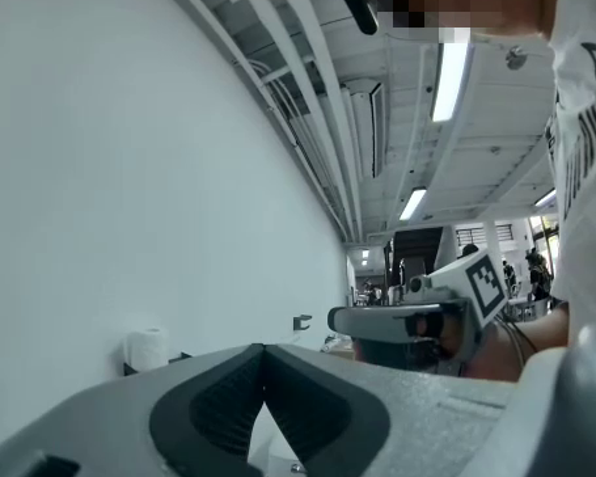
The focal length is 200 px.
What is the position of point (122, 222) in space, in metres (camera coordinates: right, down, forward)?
(-0.397, -0.044, 0.345)

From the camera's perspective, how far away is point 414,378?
5.8 centimetres

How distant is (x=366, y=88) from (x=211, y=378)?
1781mm

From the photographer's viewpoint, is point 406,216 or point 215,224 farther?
point 406,216

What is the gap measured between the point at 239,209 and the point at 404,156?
2305 mm

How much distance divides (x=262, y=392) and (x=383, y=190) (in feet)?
11.018

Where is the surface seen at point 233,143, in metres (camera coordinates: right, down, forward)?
(-0.286, -0.450, 0.846)

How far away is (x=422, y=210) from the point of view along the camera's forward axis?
331.5 centimetres

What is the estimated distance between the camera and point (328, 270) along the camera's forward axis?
8.608ft

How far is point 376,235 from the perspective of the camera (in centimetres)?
447.6

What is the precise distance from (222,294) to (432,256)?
5.310 metres

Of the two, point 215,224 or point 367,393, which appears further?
point 215,224

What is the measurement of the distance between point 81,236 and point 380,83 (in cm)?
186.8

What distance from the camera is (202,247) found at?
0.600 meters

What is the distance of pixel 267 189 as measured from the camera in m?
1.149

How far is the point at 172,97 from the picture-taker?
503 mm

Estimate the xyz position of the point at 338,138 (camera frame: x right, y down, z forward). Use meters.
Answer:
(0.362, -0.848, 1.615)

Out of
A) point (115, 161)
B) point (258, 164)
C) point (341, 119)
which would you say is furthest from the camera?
point (341, 119)

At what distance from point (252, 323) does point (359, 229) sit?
132.78 inches

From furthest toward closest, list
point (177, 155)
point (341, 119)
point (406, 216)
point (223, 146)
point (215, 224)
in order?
point (406, 216)
point (341, 119)
point (223, 146)
point (215, 224)
point (177, 155)

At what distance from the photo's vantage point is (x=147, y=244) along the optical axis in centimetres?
40.6

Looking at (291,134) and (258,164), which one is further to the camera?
(291,134)

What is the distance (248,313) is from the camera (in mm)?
816
